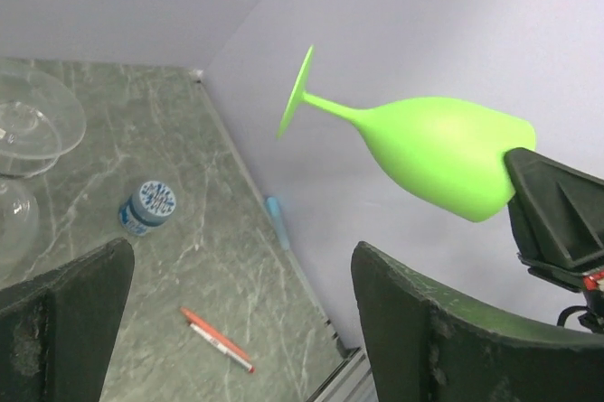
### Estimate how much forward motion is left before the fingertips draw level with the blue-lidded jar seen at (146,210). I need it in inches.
Roughly 10.1in

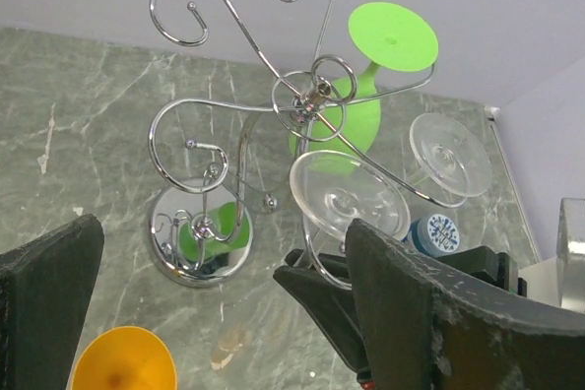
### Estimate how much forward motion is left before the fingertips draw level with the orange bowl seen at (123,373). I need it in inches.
Roughly 0.9in

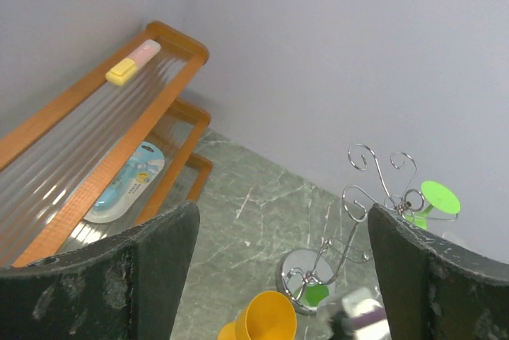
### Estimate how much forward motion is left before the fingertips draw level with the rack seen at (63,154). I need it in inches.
Roughly 5.5in

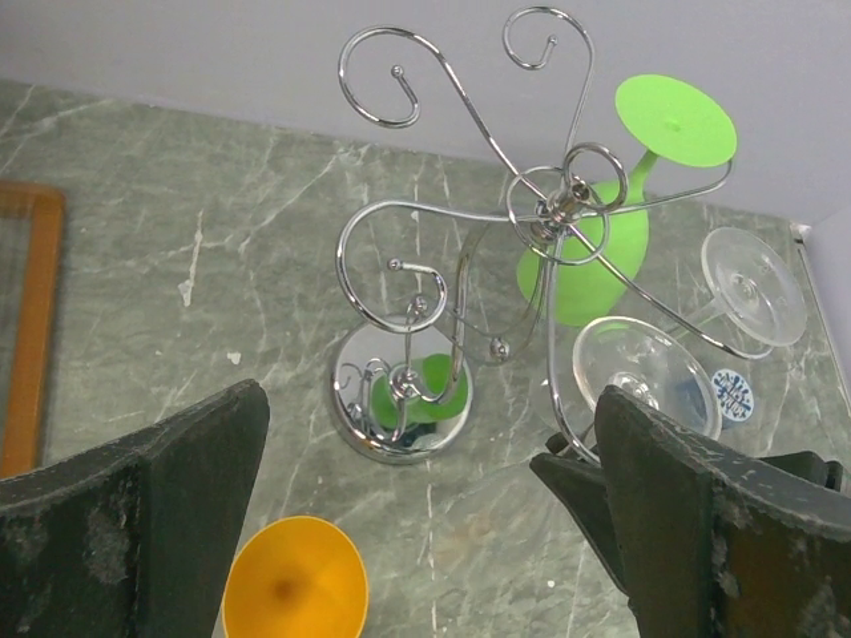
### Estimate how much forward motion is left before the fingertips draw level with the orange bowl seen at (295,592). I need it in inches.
Roughly 0.9in

